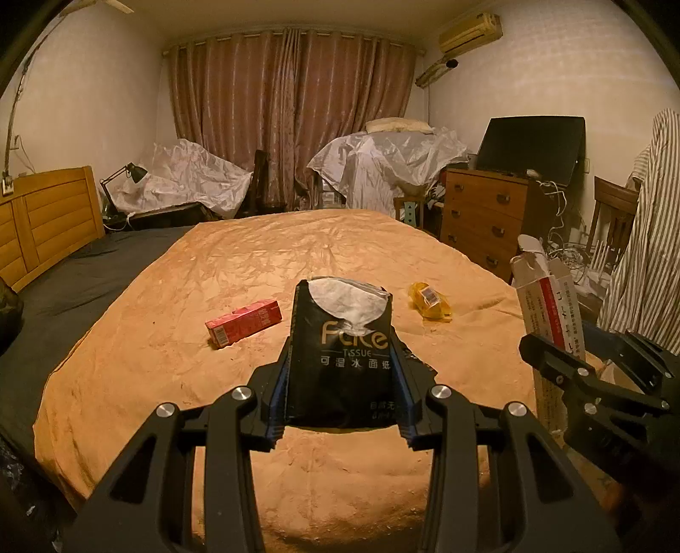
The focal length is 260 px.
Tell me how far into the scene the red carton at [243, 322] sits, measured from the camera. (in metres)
0.410

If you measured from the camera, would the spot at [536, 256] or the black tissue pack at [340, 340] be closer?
black tissue pack at [340, 340]

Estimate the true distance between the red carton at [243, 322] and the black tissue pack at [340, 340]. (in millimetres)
359

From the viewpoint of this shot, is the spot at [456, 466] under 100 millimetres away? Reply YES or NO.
YES

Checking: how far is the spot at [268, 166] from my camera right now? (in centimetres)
228.1

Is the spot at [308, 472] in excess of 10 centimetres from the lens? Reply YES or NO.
YES

